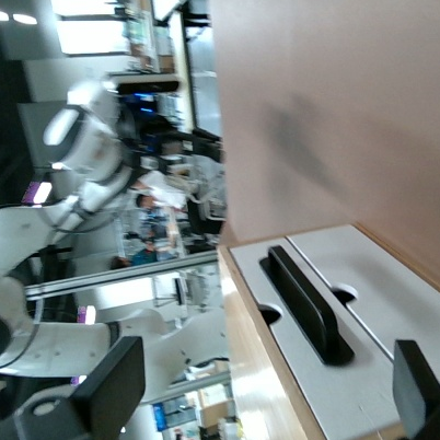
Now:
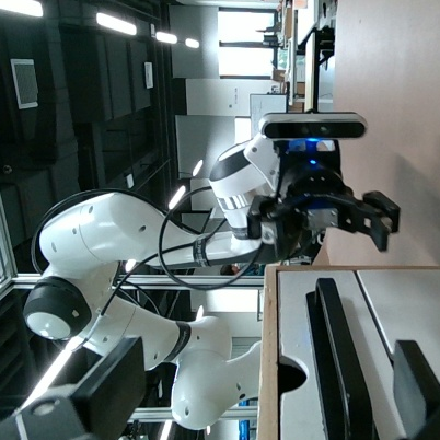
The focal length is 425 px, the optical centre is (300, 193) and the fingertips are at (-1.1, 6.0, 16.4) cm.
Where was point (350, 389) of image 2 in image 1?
[319, 307]
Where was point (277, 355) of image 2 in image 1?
[256, 305]
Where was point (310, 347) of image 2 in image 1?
[276, 294]
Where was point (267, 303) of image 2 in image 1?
[232, 273]
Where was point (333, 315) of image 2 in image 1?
[291, 269]
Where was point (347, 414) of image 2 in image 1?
[322, 320]
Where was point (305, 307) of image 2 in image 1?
[261, 269]
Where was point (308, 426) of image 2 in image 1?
[294, 338]
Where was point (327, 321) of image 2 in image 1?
[288, 273]
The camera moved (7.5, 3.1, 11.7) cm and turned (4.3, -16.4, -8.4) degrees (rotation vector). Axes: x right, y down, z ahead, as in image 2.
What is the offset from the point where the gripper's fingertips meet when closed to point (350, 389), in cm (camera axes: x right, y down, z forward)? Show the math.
Match in image 1: (319, 307)
Lens distortion: small
Without the rotation = (319, 307) rotated by (-4.3, 16.4, 8.4) degrees = (426, 360)
Parallax in x = 426 - 350 = 76 px
Pixels from centre = 426 - 300 = 126 px
Depth = (focal length × move right - pixels from centre × move ahead) / parallax = (425 × 7.5 - 126 × 11.7) / 76 = (3187.5 - 1474.2) / 76 = 1713.3 / 76 = 22.5 cm
Right of the camera = (x - centre x) × depth / focal length = (350 - 300) × 22.5 / 425 = 2.6 cm
Down from the camera = (y - centre y) × depth / focal length = (389 - 193) × 22.5 / 425 = 10.4 cm
Offset = (right, down, depth) - fingertips = (2.6, 10.4, 22.5) - (-1.1, 6.0, 16.4) = (3.7, 4.4, 6.1) cm
Between the fingers? no
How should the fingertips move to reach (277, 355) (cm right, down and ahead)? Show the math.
Match in image 1: (256, 305)
Lens distortion: small
Without the rotation = (256, 305) rotated by (-4.3, 16.4, 8.4) degrees = (360, 342)
Parallax in x = 360 - 277 = 83 px
Pixels from centre = 360 - 300 = 60 px
Depth = (focal length × move right - pixels from centre × move ahead) / parallax = (425 × 7.5 - 60 × 11.7) / 83 = (3187.5 - 702) / 83 = 2485.5 / 83 = 29.9 cm
Right of the camera = (x - centre x) × depth / focal length = (277 - 300) × 29.9 / 425 = -1.6 cm
Down from the camera = (y - centre y) × depth / focal length = (355 - 193) × 29.9 / 425 = 11.4 cm
Offset = (right, down, depth) - fingertips = (-1.6, 11.4, 29.9) - (-1.1, 6.0, 16.4) = (-0.5, 5.4, 13.5) cm
Between the fingers? no
